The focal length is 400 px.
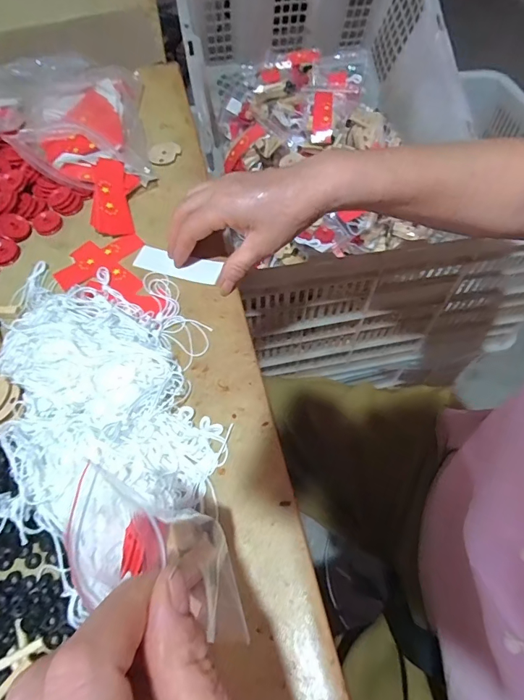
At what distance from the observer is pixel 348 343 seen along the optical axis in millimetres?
707

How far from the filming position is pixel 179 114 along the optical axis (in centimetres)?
50.5

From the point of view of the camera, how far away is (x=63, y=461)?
27.4 centimetres

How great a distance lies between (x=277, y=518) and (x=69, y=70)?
23.37 inches

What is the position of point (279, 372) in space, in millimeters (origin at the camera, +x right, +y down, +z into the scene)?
(31, 42, 736)

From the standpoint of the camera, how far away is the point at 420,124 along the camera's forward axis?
2.042 feet

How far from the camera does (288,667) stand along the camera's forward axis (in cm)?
24.1

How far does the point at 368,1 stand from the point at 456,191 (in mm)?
530

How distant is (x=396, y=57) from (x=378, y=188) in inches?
18.98

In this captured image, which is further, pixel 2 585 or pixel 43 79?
pixel 43 79

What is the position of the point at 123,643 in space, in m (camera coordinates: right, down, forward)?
(-0.039, 0.083, 0.114)

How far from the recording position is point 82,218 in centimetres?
43.5

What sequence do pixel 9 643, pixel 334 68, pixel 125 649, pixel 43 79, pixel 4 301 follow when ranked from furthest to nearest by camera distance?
pixel 334 68
pixel 43 79
pixel 4 301
pixel 9 643
pixel 125 649

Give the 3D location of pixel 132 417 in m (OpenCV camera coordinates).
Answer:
(-0.094, 0.049, 0.294)

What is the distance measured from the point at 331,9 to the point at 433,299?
0.50 metres

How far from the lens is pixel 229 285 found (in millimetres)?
366

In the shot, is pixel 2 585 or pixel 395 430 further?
pixel 395 430

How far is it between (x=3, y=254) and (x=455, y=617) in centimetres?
51.1

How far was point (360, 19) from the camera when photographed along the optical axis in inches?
26.54

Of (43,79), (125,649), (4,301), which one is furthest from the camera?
(43,79)

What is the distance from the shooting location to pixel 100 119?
0.48 meters

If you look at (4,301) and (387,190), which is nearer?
(387,190)

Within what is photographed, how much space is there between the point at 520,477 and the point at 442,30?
1.937ft
